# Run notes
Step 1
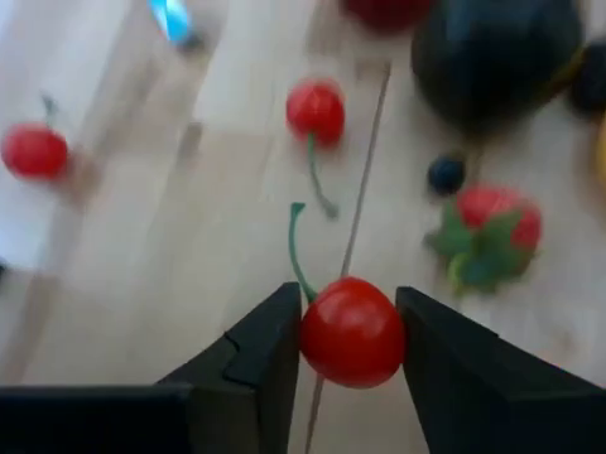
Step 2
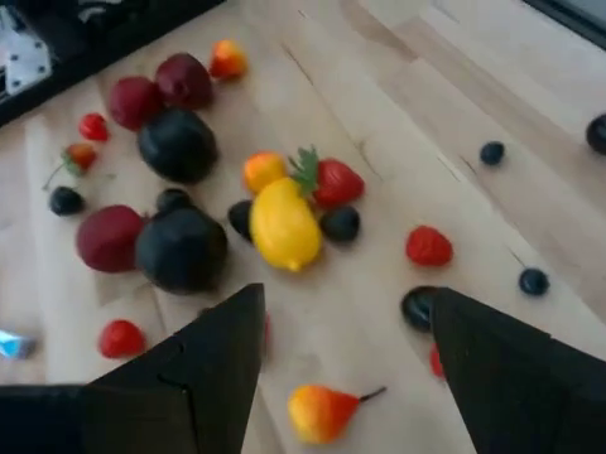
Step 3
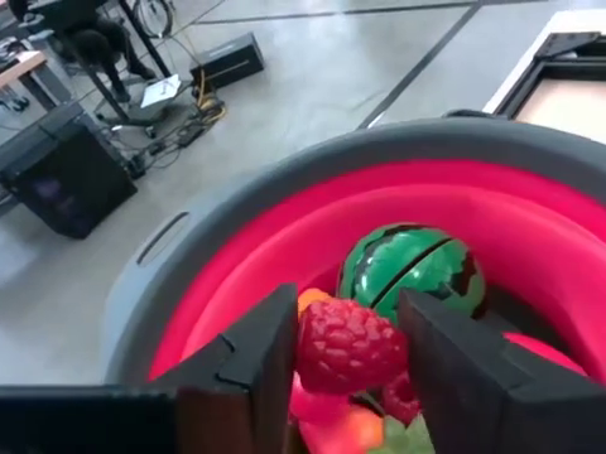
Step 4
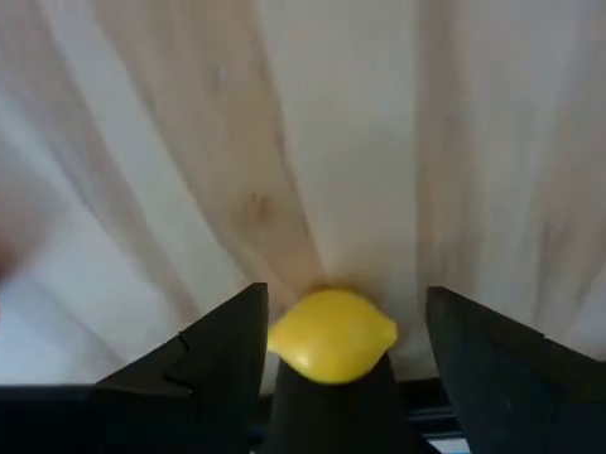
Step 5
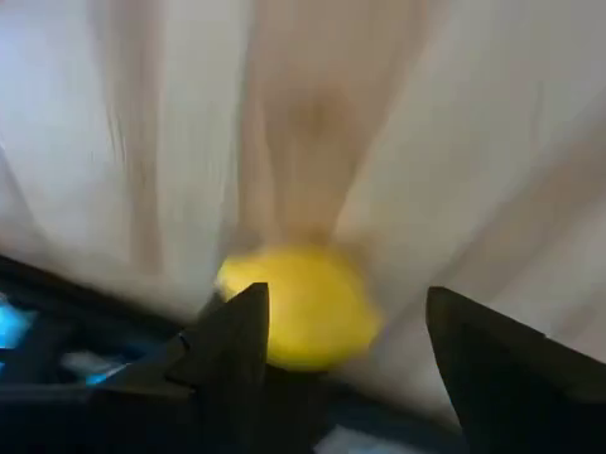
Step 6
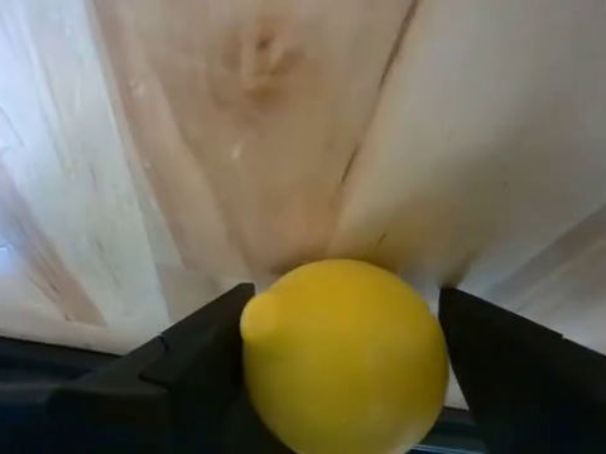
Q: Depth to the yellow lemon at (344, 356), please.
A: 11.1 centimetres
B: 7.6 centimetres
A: B
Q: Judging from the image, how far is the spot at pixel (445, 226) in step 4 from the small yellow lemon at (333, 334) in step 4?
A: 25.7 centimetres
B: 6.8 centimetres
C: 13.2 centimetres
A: B
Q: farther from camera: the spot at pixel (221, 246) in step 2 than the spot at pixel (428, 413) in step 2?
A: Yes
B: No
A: A
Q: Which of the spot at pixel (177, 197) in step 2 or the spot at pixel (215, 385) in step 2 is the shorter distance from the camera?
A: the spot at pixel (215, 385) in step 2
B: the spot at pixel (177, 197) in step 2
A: A
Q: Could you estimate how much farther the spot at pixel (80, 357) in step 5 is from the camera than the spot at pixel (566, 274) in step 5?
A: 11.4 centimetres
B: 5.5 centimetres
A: A
